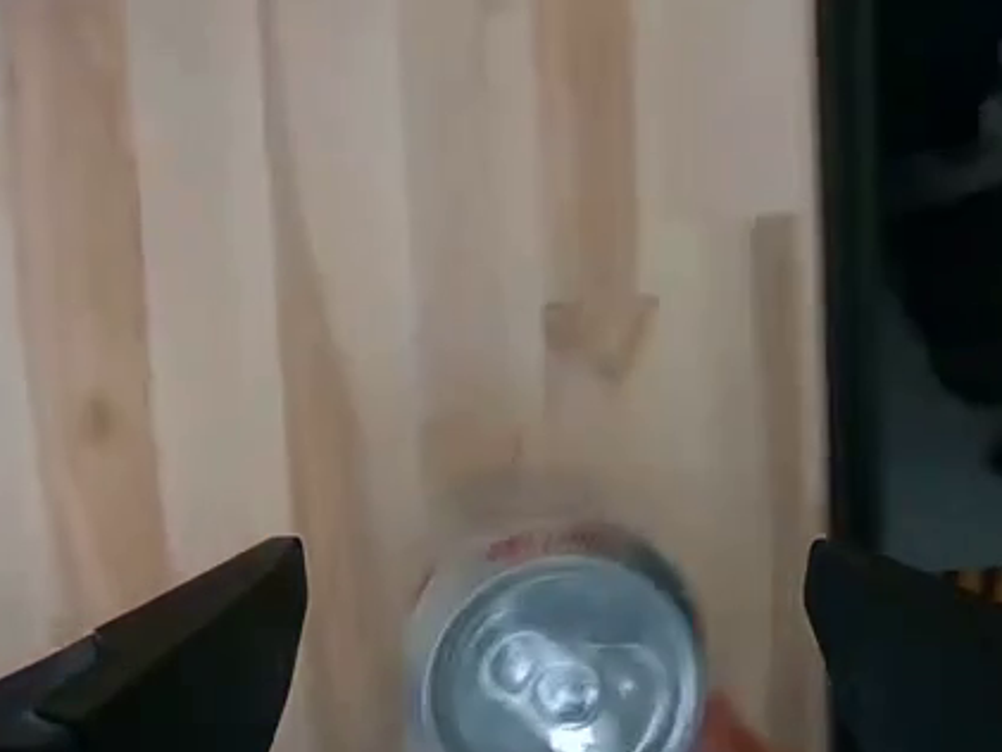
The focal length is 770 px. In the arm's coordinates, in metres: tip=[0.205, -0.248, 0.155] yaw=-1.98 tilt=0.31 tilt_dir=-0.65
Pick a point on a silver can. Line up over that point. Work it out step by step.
Silver can: at (555, 638)
Going straight down, the gripper lands at: (485, 470)
Gap right in the picture ~ 0.005 m
Gap up in the picture ~ -0.023 m
Picture right, in the arm's axes = (cos(yaw), sin(yaw)) = (cos(-1.98), sin(-1.98)) = (-0.398, -0.917)
Picture up, in the arm's axes = (-sin(yaw), cos(yaw)) = (0.917, -0.398)
Move = gap right * picture right + gap up * picture up = 0.005 * (-0.398, -0.917) + (-0.023) * (0.917, -0.398) = (-0.023, 0.005) m
Target = tip + move = (0.205, -0.248) + (-0.023, 0.005) = (0.182, -0.243) m
Distance to move = sqrt((-0.023)**2 + 0.005**2) = 0.024 m
Lined up to begin with (within 0.02 m)? 0.024 >= 0.02, so no
